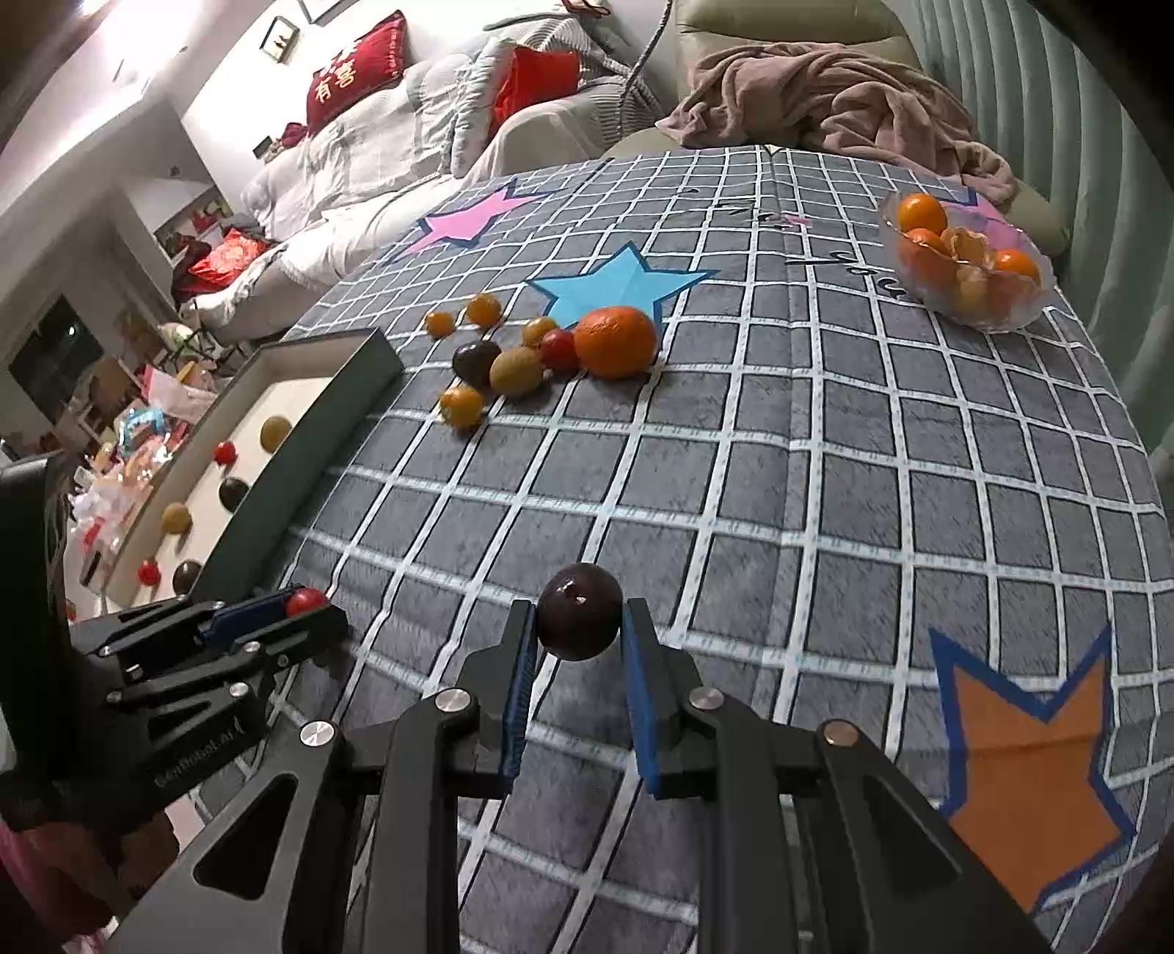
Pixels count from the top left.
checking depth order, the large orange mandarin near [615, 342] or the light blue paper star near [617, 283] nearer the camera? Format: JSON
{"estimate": "large orange mandarin"}
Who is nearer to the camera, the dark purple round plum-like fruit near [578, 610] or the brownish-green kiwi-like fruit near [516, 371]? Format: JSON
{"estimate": "dark purple round plum-like fruit"}
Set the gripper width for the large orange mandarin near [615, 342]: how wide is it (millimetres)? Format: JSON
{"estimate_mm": 39}
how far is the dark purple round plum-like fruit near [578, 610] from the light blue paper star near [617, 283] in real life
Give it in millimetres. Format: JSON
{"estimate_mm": 232}
